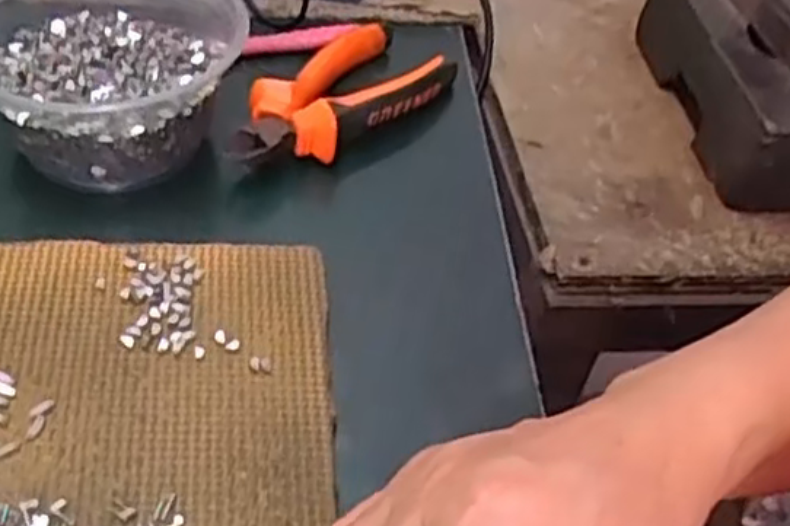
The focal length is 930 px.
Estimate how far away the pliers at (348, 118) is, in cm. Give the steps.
Edges: (244, 166), (443, 55)
Real size across the line of sight ≈ 11.8 cm
Apparent size = √((443 - 244)² + (166 - 55)²) = 228 px
Depth = focal length · real size / apparent size = 930 · 11.8 / 228 = 48.1 cm
